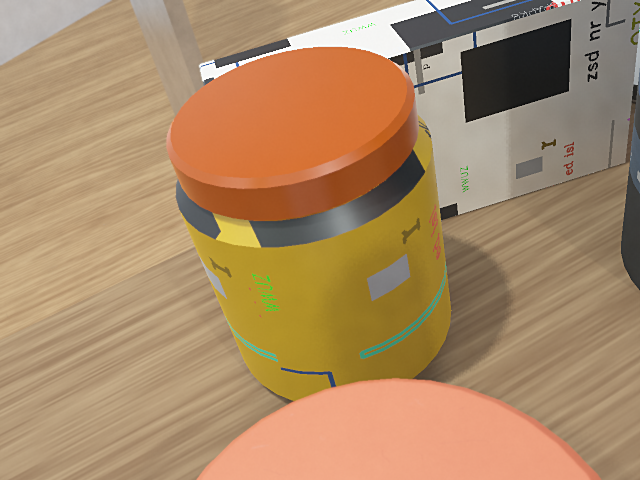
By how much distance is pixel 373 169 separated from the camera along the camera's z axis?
7.31 inches

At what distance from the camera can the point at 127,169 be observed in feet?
5.808

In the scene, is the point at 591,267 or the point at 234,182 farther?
the point at 591,267

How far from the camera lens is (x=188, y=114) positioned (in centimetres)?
21.4

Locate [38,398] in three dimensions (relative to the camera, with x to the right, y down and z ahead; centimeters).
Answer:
(-11.2, 6.3, 27.5)

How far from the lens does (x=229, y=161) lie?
0.189 m

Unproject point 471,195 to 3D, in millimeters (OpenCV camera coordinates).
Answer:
(66, -19, 300)

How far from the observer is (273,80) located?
0.220 metres

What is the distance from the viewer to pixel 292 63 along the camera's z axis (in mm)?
226

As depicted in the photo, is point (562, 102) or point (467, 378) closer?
point (467, 378)

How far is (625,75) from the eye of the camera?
0.280 metres

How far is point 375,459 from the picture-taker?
101 mm

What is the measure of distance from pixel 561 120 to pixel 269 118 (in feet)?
0.469

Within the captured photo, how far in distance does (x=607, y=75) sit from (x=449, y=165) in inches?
2.82

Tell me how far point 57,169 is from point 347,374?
178.0cm

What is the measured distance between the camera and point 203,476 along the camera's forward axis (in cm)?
10.5

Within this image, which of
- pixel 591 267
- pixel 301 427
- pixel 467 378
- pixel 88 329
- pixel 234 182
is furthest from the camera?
pixel 88 329

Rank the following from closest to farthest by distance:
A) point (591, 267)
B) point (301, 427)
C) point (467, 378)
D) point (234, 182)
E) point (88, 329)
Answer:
point (301, 427) < point (234, 182) < point (467, 378) < point (591, 267) < point (88, 329)

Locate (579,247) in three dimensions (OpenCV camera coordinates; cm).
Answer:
(10.4, 0.3, 27.7)

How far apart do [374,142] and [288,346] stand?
0.074 m

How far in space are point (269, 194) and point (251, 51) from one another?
11.6 centimetres

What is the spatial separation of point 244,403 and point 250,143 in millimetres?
105

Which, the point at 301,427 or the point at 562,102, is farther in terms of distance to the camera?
the point at 562,102
